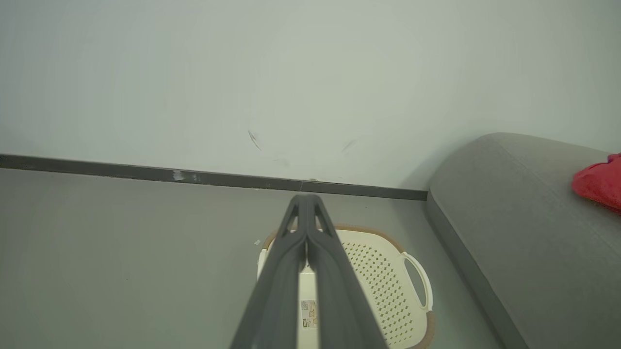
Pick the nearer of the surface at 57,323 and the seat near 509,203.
The surface at 57,323, I think.
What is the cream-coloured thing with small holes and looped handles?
It is a basket.
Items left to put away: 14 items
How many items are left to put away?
There are 14 items left to put away.
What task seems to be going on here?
It looks like the gripper is being used to pick up red cloth and put it in a basket.
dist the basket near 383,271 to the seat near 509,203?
Roughly 29.9 centimetres.
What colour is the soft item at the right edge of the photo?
It is red.
